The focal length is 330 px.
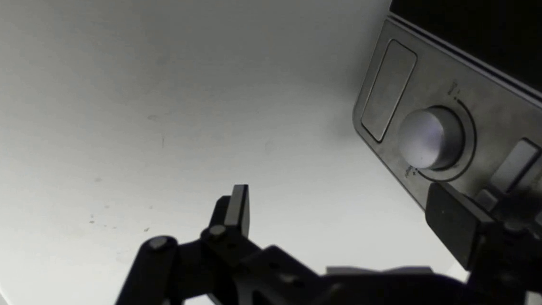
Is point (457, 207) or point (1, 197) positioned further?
point (1, 197)

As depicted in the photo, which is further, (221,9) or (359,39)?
(359,39)

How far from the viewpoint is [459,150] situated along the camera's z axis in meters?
0.15

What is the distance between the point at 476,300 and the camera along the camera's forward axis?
74 millimetres

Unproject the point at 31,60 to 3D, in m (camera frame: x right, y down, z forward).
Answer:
(-0.123, -0.047, 0.169)

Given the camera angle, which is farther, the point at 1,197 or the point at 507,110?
the point at 1,197

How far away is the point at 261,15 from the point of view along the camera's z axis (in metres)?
0.19

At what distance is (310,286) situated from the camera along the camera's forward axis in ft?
0.27

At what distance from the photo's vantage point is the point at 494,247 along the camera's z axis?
0.333ft

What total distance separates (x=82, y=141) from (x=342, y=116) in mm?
182

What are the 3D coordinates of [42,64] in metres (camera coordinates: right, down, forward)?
(-0.119, -0.046, 0.172)

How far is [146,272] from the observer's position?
0.09 metres

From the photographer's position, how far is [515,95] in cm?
12.9

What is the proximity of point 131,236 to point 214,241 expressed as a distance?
18.9cm

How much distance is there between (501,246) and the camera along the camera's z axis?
0.10 metres

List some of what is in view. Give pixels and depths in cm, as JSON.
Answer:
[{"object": "control strip", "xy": [501, 115], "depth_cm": 13.5}, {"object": "slim button", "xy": [515, 165], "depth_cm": 13.1}, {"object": "knob", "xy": [430, 139], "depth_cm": 15.7}]

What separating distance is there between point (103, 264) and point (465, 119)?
0.29 meters

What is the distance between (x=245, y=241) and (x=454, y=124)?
0.11m
